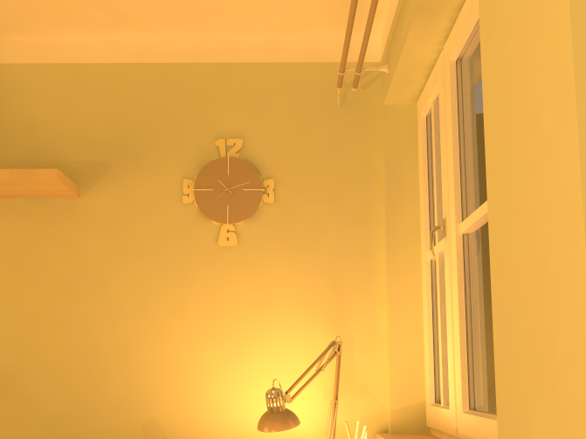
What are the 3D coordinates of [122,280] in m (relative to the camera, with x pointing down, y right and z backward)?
(0.24, -0.66, -2.98)

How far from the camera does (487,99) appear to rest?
1471 millimetres

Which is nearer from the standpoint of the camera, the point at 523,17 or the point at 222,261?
the point at 523,17

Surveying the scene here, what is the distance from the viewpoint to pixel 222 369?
2.91m

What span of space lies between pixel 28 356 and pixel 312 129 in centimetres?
141

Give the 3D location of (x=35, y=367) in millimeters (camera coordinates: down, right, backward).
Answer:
(565, -980, -2909)

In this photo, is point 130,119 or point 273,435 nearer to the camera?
point 273,435

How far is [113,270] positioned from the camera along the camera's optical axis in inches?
117

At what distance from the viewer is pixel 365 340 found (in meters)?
2.94

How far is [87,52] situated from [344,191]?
119 centimetres

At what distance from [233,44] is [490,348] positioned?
1.73 metres

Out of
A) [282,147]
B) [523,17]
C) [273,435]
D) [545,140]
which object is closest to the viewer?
[545,140]

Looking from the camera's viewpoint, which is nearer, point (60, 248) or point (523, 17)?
point (523, 17)

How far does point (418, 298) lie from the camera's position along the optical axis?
115 inches

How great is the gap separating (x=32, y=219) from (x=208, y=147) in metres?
0.74

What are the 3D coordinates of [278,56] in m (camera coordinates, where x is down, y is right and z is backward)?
(-0.66, -0.06, -3.16)

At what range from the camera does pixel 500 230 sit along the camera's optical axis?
1.37 meters

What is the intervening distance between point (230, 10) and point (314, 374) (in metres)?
1.38

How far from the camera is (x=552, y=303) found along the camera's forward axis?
43.5 inches

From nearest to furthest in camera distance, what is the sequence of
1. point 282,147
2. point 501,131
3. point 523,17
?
point 523,17, point 501,131, point 282,147

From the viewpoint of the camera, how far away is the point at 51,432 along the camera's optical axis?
2862 mm

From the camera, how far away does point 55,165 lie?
307 centimetres

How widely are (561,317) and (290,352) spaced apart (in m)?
1.94
